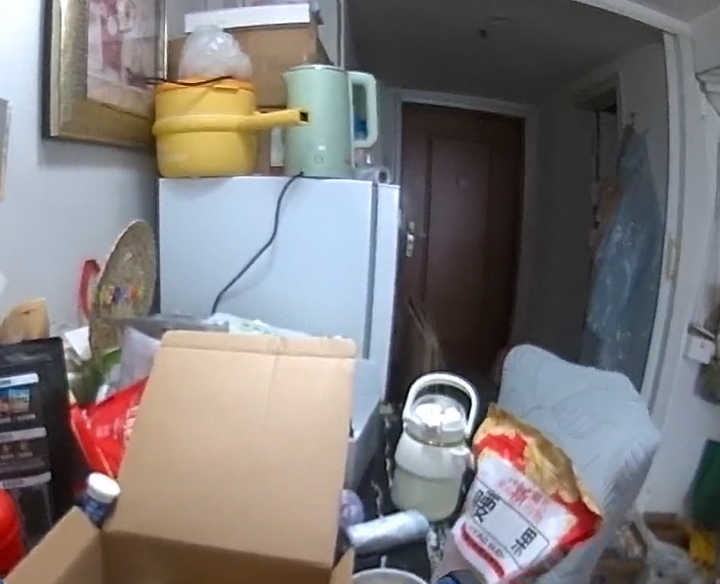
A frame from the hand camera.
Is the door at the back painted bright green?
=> No, the door at the back is dark brown.
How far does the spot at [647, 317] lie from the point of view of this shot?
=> 1.92 m
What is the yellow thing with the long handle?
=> It is a yellow cooking pot.
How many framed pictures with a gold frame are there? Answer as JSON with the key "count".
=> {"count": 1}
